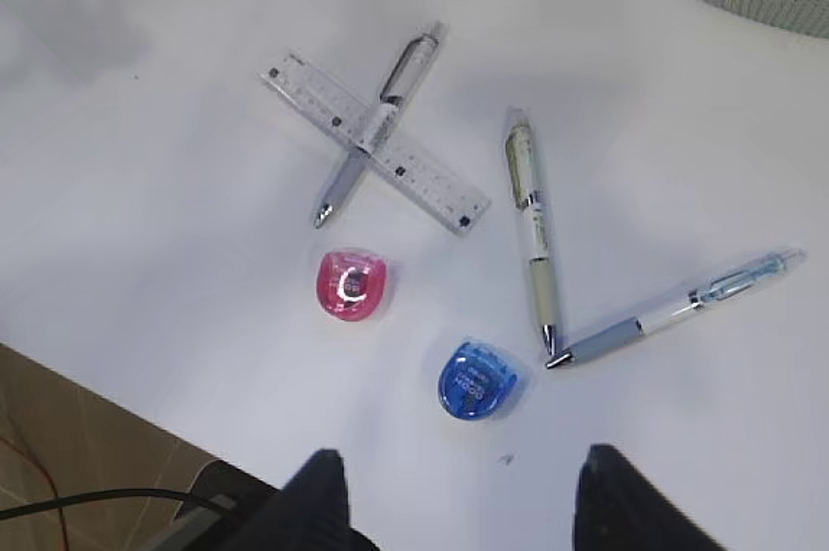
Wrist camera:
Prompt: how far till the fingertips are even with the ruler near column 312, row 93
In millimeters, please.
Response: 359 mm

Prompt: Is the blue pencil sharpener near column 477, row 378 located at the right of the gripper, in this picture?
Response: Yep

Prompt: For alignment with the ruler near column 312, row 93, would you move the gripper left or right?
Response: Left

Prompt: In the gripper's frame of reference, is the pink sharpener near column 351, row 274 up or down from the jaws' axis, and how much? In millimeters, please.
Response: Down by 72 mm

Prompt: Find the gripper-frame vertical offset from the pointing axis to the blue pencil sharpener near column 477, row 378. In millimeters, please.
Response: Down by 116 mm

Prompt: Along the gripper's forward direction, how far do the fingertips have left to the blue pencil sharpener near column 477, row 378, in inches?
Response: 9.3 in

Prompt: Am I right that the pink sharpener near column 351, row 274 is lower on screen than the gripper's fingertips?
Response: Nope

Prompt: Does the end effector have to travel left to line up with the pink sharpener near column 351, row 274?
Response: Yep

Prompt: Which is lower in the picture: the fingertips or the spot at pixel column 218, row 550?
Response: The spot at pixel column 218, row 550

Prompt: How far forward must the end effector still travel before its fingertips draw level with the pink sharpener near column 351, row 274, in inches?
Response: 11.1 in

